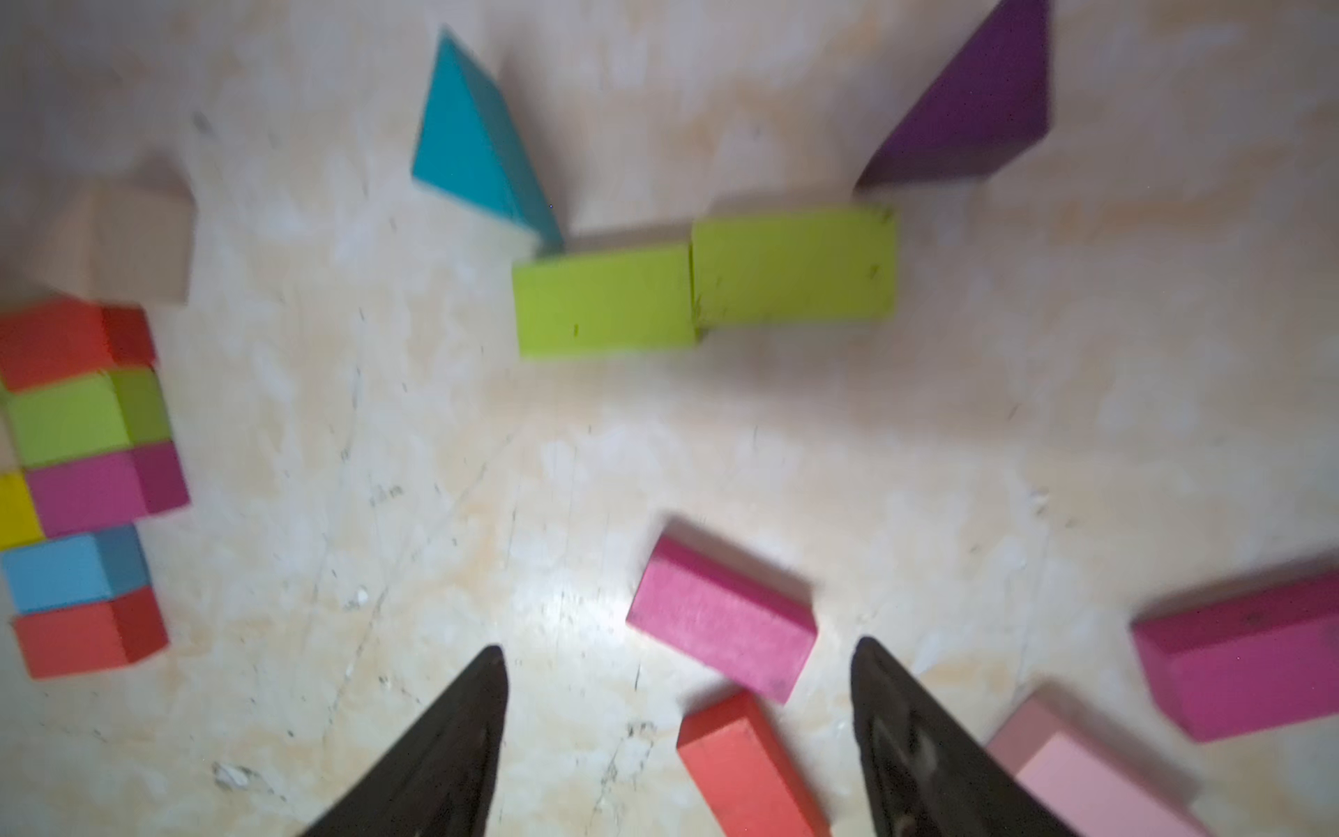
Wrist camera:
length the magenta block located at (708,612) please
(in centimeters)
approximately 6.0 cm
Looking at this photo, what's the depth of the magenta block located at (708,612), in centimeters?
approximately 16.0 cm
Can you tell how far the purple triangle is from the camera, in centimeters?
approximately 11.8 cm
